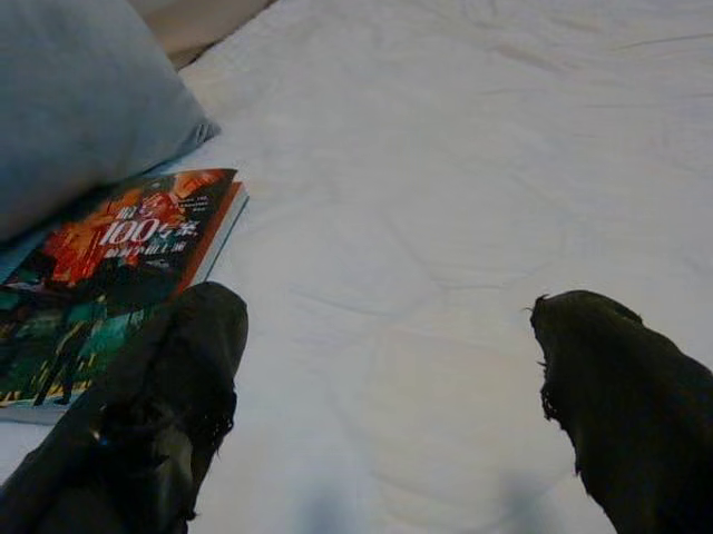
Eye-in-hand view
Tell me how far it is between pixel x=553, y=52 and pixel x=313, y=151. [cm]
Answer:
31.0 centimeters
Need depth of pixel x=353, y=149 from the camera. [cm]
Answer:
40.0 centimeters from the camera.
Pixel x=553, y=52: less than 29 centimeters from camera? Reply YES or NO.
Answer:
NO
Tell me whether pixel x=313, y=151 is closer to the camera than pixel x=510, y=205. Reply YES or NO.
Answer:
NO
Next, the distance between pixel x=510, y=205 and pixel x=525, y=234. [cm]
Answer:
3.2 centimeters or so.
